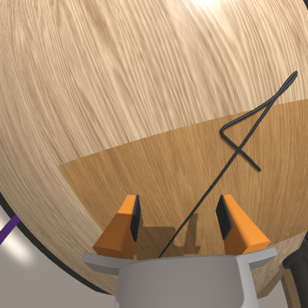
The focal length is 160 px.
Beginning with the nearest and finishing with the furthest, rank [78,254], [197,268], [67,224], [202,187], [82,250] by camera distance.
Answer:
[197,268]
[202,187]
[67,224]
[82,250]
[78,254]

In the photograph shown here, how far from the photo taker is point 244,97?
4.99 inches

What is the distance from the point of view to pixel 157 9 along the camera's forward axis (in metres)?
0.10

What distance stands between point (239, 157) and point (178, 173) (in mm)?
71

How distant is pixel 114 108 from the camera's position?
0.15 metres

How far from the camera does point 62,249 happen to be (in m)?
0.35

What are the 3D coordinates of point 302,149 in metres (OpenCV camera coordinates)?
(0.184, -0.006, 0.132)

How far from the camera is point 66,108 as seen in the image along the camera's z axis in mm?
162

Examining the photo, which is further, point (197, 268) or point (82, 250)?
point (82, 250)

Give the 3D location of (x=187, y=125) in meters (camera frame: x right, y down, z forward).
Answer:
(0.033, -0.028, 0.149)

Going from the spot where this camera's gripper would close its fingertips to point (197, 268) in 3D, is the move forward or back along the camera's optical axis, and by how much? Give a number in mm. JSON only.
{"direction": "back", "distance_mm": 66}

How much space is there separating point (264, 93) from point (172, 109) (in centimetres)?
9.7

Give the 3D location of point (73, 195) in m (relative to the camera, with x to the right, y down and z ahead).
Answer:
(-0.129, 0.065, 0.221)

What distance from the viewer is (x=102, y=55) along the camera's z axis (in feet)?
0.43

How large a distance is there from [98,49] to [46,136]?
0.13 m

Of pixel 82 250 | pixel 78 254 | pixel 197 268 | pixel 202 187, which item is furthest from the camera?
pixel 78 254

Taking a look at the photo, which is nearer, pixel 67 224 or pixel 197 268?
pixel 197 268

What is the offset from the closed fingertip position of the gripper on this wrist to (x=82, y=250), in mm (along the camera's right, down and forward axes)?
(-201, 204, 206)

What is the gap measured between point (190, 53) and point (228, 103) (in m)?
0.06

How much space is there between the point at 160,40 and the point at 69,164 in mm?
187

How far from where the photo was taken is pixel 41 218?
0.946ft

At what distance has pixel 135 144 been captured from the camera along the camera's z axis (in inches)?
6.55

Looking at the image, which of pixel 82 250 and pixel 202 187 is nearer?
pixel 202 187

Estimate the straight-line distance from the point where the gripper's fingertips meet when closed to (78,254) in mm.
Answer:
400

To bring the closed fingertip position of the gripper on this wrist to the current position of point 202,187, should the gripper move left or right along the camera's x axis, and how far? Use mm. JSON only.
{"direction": "right", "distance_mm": 39}

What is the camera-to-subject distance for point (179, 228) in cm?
20.8

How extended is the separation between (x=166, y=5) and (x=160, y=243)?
32.3 cm
